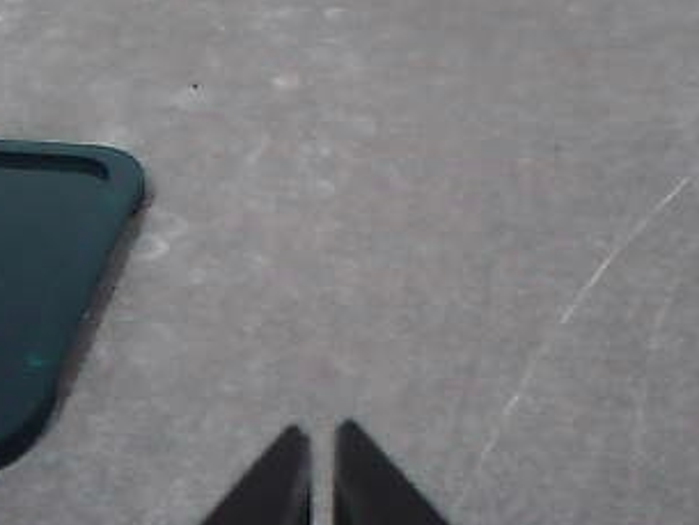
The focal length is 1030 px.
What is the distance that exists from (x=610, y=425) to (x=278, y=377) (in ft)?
0.314

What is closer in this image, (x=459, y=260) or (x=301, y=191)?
(x=459, y=260)

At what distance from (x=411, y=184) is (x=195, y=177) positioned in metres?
0.083

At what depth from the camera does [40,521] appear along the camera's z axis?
0.850 feet

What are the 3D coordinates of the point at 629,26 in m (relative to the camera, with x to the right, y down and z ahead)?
(0.144, -0.122, 0.533)

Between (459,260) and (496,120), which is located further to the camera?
(496,120)

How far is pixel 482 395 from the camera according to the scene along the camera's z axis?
30.5 cm

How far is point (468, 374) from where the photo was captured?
0.312 metres

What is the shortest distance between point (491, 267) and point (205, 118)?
5.82 inches

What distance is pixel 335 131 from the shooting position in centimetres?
42.9

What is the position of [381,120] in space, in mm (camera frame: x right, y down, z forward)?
(14, -61, 439)

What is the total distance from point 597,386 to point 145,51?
0.913 ft

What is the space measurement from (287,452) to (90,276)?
231 mm

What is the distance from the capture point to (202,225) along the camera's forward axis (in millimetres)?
369

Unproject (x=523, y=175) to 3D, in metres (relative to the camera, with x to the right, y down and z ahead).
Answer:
(0.069, -0.035, 0.409)

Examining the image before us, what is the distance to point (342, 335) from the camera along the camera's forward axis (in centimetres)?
32.3

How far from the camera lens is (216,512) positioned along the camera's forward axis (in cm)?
9.9

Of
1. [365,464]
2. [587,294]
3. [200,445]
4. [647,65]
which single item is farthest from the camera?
[647,65]

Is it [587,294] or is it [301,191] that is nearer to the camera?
[587,294]

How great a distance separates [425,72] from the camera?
1.572 ft

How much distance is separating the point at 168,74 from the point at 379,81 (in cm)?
9.6

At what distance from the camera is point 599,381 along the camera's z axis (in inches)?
12.28

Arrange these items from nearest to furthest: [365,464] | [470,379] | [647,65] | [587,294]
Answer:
[365,464] → [470,379] → [587,294] → [647,65]
